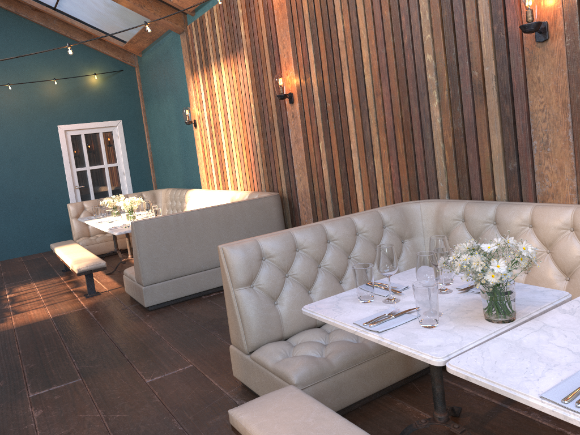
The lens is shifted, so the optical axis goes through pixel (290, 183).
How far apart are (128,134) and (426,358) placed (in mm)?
8964

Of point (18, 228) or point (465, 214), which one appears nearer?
point (465, 214)

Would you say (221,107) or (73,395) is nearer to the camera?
(73,395)

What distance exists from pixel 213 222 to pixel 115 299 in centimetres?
137

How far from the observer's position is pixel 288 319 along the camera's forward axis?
9.52 ft

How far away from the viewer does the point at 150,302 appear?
4656mm

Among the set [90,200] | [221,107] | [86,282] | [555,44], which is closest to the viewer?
[555,44]

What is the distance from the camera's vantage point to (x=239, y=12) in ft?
19.3

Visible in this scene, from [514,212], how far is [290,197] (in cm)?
288

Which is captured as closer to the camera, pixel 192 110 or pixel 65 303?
pixel 65 303

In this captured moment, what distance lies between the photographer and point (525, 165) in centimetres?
310

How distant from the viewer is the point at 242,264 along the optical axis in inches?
112

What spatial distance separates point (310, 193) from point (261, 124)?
115cm

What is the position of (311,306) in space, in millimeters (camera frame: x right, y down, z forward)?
(94, 544, 2215)

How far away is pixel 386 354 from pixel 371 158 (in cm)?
200

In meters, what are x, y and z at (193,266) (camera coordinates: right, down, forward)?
(-0.93, 0.81, 4.88)

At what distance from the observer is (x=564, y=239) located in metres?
2.71

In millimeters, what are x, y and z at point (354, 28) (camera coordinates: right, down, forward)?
(546, -1307, 4222)

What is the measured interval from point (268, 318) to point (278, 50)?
3289 millimetres

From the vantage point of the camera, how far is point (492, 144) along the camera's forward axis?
3.27 metres

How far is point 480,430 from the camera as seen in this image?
228 cm

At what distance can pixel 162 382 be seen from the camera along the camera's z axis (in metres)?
3.18

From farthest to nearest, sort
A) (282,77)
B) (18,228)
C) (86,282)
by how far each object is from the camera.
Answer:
(18,228) → (86,282) → (282,77)
